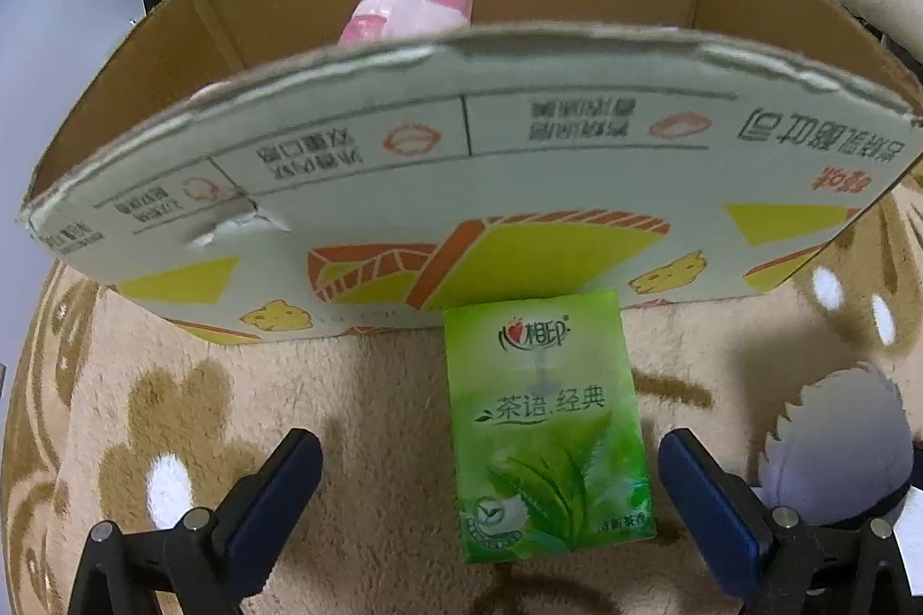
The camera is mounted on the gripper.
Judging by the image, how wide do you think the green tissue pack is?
Around 0.051 metres.
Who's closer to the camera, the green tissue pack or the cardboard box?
The cardboard box.
